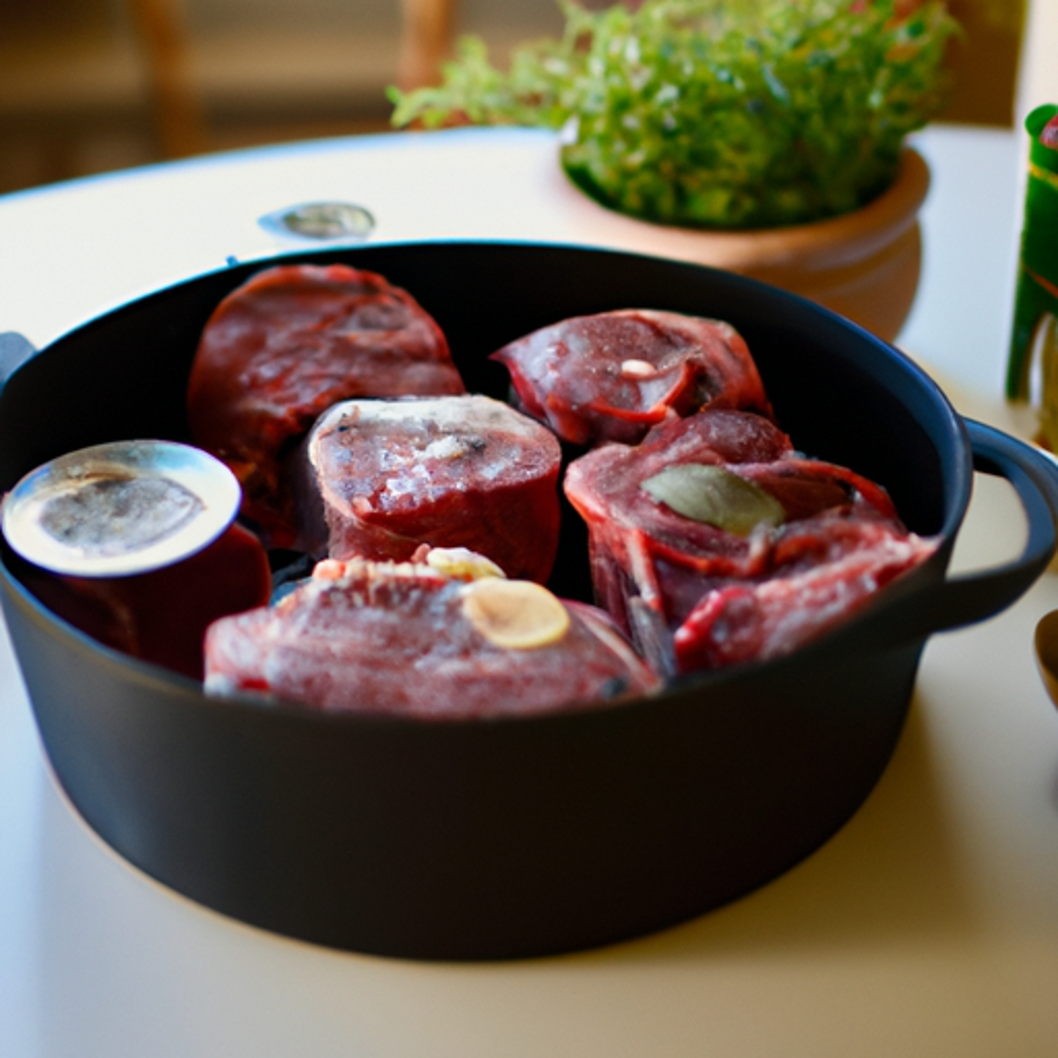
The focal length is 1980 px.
Which spans more at its longest, the red raw beef chunk near (418,647) or the sliced garlic clove near (515,612)? Reply in plain English.
=> The red raw beef chunk wins.
Can you tell how far the plant leaf near (716,499) is from the camera (inches)? A rough figure will do. Reply in plain English.
=> About 22 inches.
